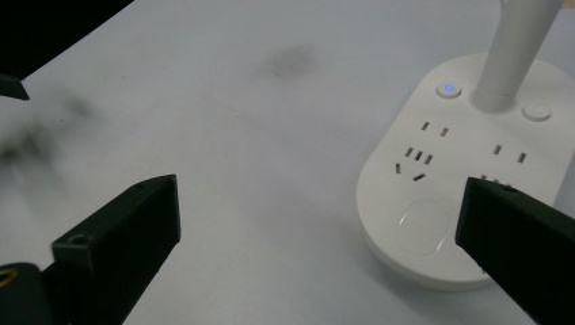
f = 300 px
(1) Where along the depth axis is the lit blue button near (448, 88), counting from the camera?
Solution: approx. 20.5 centimeters
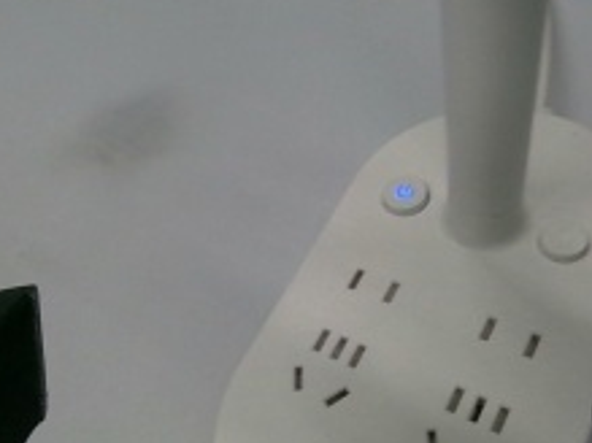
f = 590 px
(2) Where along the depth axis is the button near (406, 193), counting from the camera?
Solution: approx. 20.5 centimeters
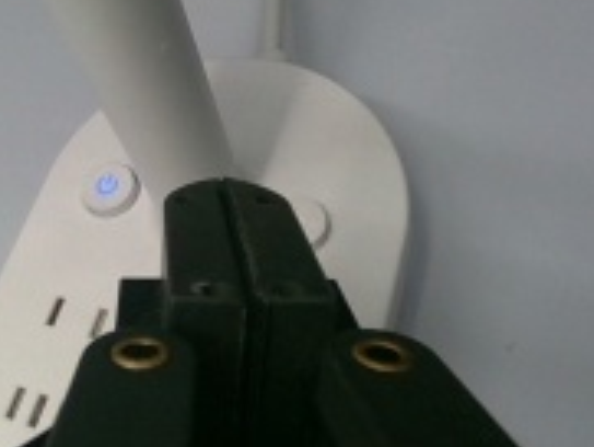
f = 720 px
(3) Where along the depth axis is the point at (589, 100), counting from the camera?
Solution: approx. 21.8 centimeters
